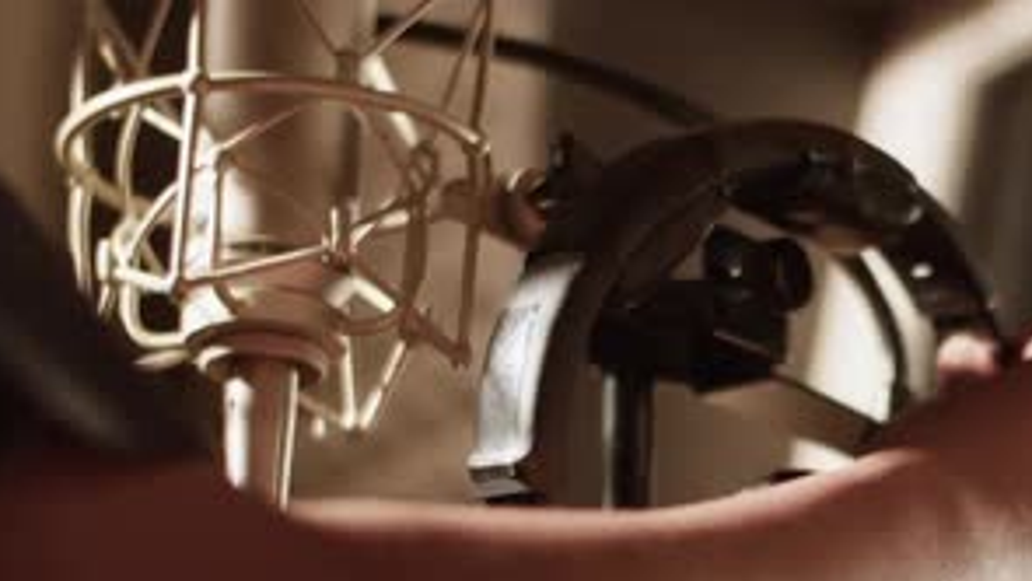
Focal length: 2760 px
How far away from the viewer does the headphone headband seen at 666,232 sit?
About 27 inches from the camera.
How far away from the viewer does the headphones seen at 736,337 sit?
About 29 inches from the camera.
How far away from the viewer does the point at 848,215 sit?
About 29 inches from the camera.
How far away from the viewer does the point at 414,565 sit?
About 21 inches from the camera.
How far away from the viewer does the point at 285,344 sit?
About 28 inches from the camera.
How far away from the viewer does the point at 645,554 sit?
About 22 inches from the camera.
